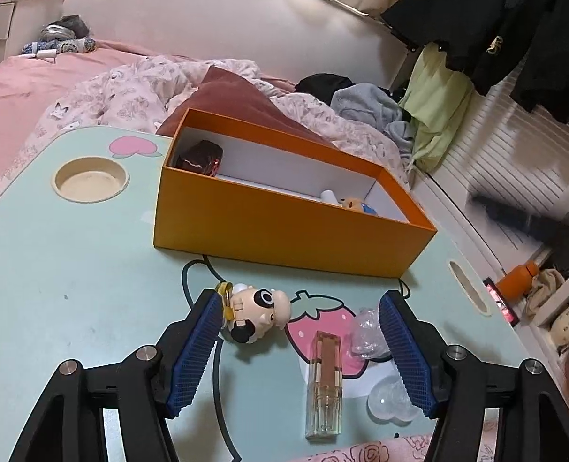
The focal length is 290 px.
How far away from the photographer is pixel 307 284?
23.1 centimetres

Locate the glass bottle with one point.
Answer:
(324, 381)

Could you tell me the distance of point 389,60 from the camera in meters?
1.259

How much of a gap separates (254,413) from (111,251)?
14.3cm

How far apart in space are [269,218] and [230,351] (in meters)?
0.092

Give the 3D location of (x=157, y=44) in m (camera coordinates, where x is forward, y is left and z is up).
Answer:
(1.081, 0.627, 0.890)

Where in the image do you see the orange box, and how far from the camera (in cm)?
(282,231), 20.9 cm

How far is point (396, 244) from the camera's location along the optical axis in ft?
0.800

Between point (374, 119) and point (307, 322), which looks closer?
point (307, 322)

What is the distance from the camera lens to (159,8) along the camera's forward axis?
0.959 metres

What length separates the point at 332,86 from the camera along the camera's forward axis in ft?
3.944

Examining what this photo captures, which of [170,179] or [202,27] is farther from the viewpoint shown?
[202,27]

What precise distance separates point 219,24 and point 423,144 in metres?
1.064

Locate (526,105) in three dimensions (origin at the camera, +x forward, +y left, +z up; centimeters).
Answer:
(57.7, -72.7, 37.6)

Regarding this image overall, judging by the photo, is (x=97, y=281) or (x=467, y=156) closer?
(x=97, y=281)

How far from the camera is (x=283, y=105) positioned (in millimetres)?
915

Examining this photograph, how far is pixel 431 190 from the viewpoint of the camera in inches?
39.41

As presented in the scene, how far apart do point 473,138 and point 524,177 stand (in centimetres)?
27.0

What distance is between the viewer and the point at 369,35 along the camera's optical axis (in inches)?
46.00
